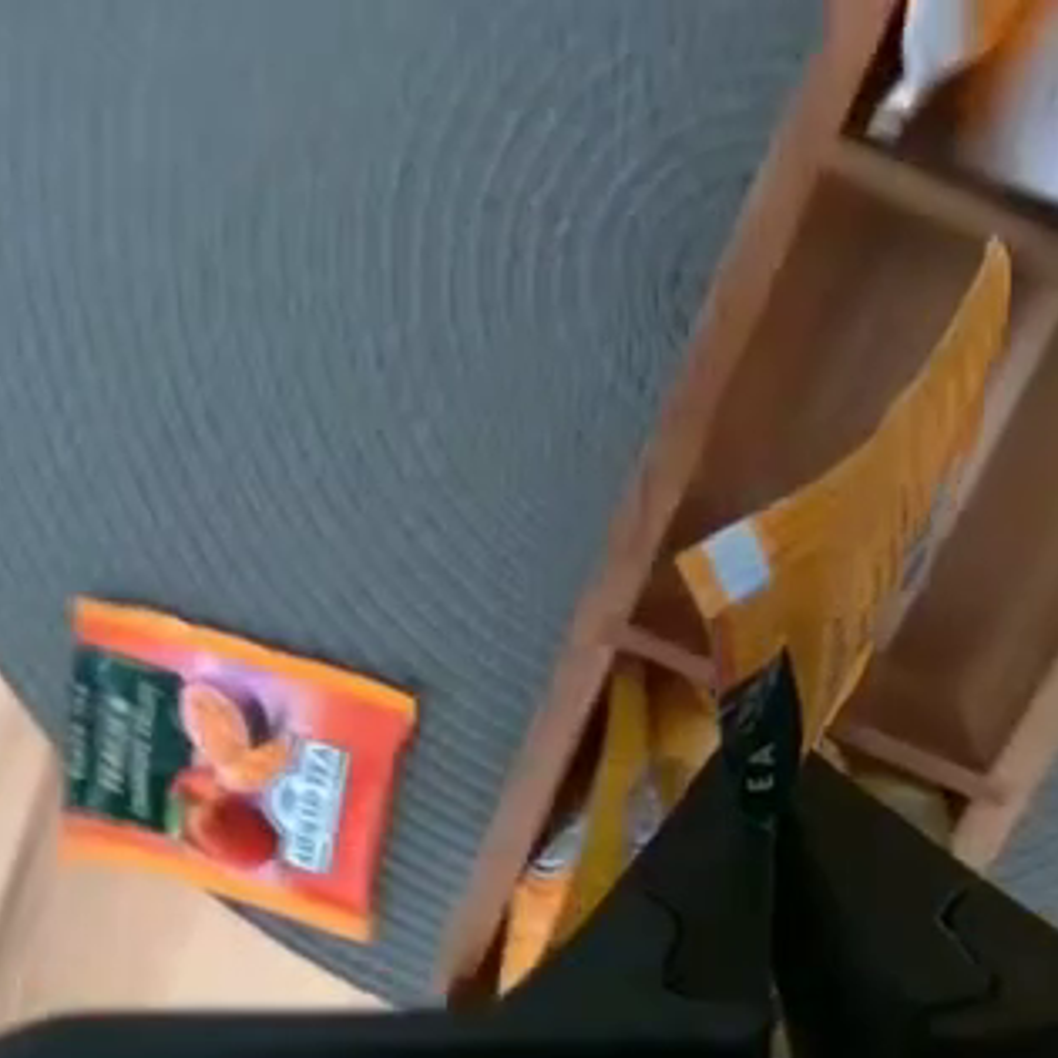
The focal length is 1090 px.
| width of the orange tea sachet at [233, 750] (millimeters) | 74 |
